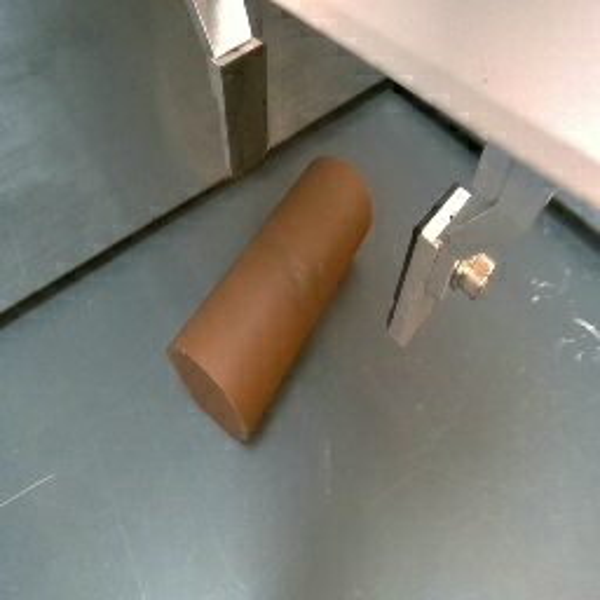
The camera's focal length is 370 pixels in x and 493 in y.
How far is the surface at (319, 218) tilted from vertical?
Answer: 74°
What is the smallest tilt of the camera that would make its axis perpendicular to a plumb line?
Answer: 53°
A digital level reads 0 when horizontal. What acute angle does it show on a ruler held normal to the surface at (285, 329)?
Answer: 34°
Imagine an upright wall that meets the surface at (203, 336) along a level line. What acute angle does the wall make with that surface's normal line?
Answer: 8°
